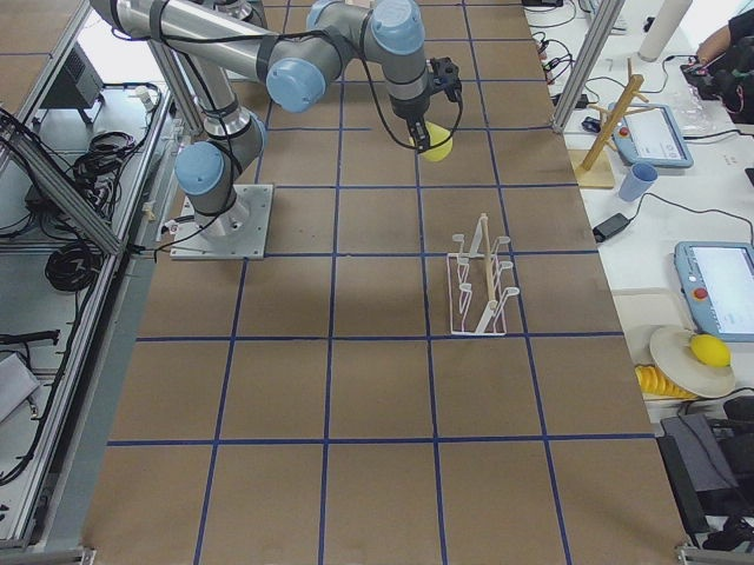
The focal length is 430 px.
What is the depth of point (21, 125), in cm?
143.6
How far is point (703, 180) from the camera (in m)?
1.403
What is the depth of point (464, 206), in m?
1.262
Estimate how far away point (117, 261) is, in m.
1.973
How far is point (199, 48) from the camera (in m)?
0.674
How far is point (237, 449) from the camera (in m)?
0.940
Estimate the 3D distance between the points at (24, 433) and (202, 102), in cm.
143.6
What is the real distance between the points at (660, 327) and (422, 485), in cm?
74.5
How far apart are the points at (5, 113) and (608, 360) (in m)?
1.903
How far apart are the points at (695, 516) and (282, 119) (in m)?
1.497
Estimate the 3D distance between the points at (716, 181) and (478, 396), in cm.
111.6
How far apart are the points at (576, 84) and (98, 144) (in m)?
2.300
